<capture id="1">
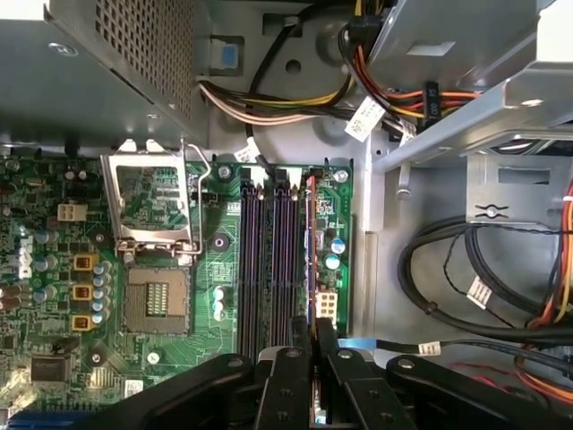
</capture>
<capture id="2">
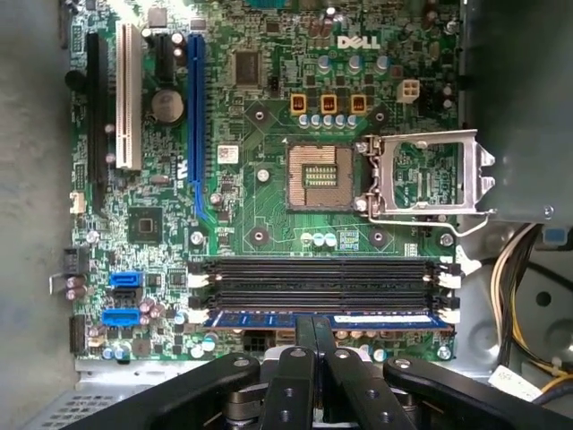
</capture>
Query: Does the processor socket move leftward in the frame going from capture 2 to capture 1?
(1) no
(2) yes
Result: 2
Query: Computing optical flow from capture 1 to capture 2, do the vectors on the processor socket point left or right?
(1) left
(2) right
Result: 2
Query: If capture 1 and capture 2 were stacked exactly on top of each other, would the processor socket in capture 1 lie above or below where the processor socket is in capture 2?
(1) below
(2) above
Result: 1
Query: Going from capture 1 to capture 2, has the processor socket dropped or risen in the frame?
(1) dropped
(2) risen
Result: 2
